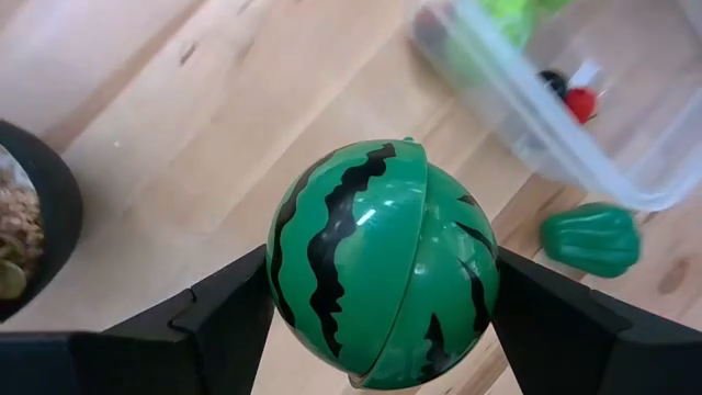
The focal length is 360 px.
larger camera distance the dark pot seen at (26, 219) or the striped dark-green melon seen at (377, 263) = dark pot
